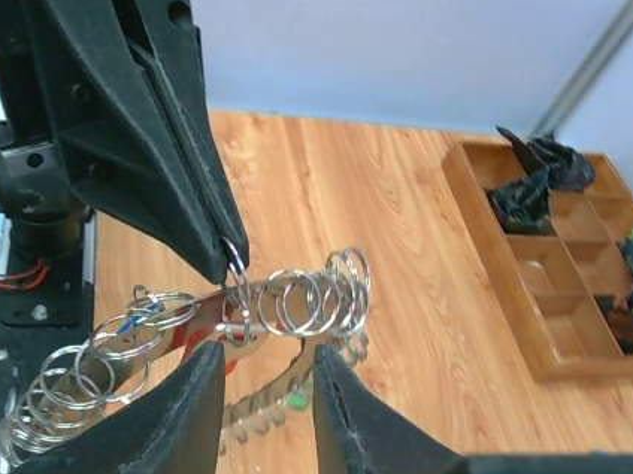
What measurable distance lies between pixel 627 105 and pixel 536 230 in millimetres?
310

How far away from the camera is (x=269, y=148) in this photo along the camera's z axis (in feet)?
2.536

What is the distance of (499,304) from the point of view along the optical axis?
706mm

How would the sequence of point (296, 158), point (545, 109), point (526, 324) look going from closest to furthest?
point (526, 324) < point (296, 158) < point (545, 109)

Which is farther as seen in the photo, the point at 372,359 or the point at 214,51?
the point at 214,51

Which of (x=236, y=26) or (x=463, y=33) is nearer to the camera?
(x=236, y=26)

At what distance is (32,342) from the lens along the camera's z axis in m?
0.506

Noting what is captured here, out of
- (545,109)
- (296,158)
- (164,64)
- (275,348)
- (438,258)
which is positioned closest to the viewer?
(164,64)

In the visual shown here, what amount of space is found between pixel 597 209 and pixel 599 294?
0.459 feet

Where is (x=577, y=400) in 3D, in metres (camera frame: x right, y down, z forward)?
(0.290, 0.182, 0.644)

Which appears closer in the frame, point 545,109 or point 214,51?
point 214,51

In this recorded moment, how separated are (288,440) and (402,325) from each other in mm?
194

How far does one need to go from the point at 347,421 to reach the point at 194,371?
39 millimetres

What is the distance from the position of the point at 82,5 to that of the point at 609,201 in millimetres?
822

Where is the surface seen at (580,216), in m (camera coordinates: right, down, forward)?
(0.363, -0.027, 0.817)

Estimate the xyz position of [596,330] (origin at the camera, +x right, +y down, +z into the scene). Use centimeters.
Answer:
(32.3, 10.9, 67.6)

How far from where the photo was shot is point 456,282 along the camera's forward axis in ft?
2.330

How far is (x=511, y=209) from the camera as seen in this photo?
73.1 cm

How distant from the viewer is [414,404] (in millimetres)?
581

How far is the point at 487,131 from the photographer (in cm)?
100.8

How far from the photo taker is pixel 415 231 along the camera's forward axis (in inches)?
29.45

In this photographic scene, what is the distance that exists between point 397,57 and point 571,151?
275 mm

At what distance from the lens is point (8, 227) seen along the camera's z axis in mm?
580
